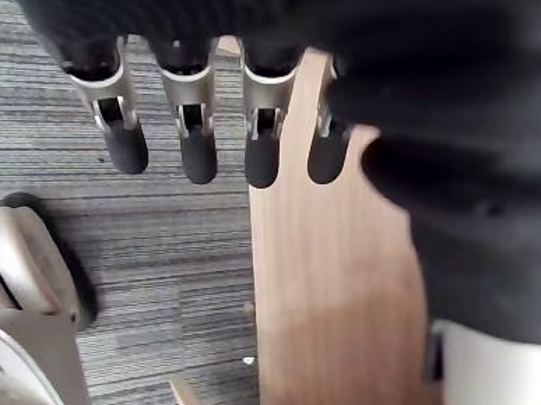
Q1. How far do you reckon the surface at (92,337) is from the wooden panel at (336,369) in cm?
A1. Approximately 34.9 cm.

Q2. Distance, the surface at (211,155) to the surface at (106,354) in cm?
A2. Roughly 48.0 cm.

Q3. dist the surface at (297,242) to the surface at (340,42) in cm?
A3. Somewhere around 54.8 cm.

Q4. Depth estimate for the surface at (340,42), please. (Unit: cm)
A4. About 5.4 cm.

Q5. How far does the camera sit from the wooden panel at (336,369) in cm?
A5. Roughly 60.6 cm.

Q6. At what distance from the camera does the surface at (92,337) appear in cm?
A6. 53.9 cm, roughly.

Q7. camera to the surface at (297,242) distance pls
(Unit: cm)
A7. About 59.6 cm.

